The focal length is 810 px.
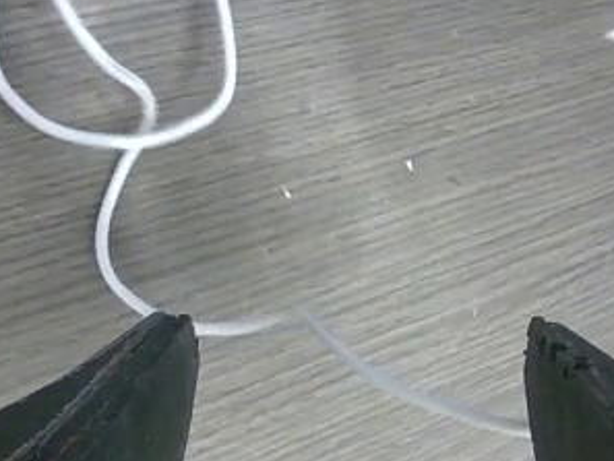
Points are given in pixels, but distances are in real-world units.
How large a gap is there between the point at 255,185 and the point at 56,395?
0.324 ft

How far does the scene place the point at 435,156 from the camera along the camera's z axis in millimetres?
214

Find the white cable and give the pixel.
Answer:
(141, 125)

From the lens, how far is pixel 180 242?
19.3 cm

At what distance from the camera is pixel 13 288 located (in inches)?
7.15

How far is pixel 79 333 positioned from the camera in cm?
18.9

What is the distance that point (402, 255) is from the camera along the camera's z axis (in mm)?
217

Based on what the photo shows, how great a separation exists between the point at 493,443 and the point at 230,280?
0.102 metres

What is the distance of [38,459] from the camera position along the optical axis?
0.085 meters

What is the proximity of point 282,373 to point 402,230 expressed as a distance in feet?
0.160

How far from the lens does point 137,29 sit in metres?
0.179

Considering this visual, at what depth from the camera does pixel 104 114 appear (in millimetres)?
181

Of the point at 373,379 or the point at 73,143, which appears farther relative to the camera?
the point at 373,379

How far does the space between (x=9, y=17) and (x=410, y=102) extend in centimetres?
9.5

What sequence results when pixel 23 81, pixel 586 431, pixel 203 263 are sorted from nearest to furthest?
pixel 586 431, pixel 23 81, pixel 203 263

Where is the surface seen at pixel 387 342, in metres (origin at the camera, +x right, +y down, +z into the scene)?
(0.022, 0.031, 0.222)

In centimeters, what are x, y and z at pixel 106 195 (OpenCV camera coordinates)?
(-4.4, -0.8, 18.5)

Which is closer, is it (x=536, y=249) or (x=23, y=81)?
(x=23, y=81)
